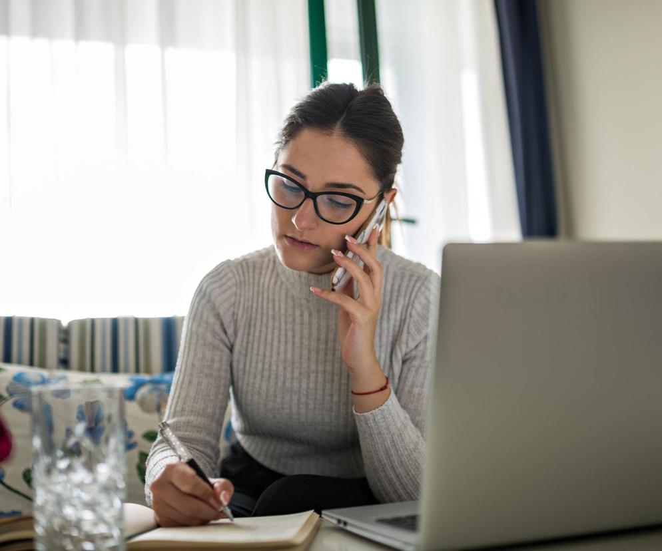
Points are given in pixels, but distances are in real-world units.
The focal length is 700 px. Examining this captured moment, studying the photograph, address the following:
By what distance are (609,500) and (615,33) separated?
2733 mm

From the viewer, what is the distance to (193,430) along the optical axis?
47.8 inches

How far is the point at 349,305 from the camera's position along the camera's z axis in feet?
3.95

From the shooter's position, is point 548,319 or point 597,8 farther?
point 597,8

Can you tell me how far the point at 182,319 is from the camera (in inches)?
81.0

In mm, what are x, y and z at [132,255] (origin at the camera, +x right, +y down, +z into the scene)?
(-757, -75, 2684)

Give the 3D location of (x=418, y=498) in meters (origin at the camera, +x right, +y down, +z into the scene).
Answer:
(0.15, 0.38, 1.22)

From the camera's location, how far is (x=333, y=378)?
54.3 inches

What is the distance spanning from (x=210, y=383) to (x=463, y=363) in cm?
77

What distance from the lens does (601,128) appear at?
3062mm

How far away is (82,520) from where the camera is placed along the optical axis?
1.97 feet

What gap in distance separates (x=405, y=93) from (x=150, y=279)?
1395mm

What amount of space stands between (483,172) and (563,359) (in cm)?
272

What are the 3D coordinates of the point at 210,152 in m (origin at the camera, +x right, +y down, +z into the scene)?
(-0.49, -0.49, 2.83)

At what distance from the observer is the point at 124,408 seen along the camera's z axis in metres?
0.62

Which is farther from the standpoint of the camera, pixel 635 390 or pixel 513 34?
pixel 513 34

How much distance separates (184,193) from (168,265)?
29 cm

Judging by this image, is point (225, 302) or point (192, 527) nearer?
point (192, 527)

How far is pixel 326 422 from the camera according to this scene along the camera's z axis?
1360mm

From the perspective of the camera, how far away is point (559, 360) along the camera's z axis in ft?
2.03

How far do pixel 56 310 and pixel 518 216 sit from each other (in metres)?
2.04

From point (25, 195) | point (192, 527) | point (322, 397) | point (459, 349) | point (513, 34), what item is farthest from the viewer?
point (513, 34)

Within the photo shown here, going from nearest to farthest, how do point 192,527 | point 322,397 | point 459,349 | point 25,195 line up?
point 459,349, point 192,527, point 322,397, point 25,195
